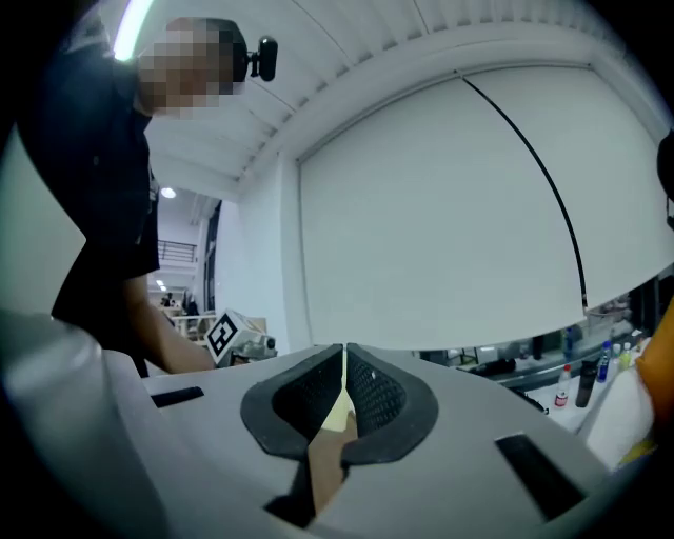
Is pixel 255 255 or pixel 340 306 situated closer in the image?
pixel 340 306

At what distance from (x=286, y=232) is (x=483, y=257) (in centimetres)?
133.9

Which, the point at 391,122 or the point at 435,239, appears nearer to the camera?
the point at 435,239

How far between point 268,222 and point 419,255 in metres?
1.298

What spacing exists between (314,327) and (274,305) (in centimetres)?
36.5

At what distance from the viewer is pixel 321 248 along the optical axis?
47.78 inches

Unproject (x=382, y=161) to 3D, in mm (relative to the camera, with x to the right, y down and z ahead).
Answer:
(270, -733, 962)

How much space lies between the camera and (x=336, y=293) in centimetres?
109.5

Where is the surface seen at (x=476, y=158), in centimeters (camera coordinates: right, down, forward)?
(73.7, -60.8, 62.1)

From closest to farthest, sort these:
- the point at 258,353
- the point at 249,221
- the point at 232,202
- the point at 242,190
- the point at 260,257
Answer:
the point at 258,353 → the point at 260,257 → the point at 249,221 → the point at 242,190 → the point at 232,202

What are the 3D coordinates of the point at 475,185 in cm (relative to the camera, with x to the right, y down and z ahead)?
(68.9, -43.0, 63.5)

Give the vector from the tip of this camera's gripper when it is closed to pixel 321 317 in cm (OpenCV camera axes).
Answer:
(-15.6, 31.8, 105.2)

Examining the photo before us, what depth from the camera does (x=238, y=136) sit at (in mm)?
1303

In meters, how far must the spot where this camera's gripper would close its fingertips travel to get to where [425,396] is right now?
0.070

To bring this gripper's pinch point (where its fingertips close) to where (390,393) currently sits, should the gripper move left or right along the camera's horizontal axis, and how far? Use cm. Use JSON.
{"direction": "right", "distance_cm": 2.9}

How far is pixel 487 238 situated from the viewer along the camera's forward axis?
0.603 metres

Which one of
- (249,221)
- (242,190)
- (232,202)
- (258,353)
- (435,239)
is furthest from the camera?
(232,202)

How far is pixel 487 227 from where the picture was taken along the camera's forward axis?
1.982ft

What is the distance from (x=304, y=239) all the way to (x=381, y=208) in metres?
0.707

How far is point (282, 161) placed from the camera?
138.3 cm

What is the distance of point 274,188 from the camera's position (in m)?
1.377

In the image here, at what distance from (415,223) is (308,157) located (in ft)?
4.420

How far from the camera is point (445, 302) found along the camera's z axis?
0.696 metres

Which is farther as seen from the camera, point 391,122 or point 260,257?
point 260,257

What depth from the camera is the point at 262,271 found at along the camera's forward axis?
1353 millimetres

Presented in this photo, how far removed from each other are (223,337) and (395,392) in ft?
0.785

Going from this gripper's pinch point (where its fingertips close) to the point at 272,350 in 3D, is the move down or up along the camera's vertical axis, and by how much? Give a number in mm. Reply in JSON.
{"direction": "down", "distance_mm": 86}
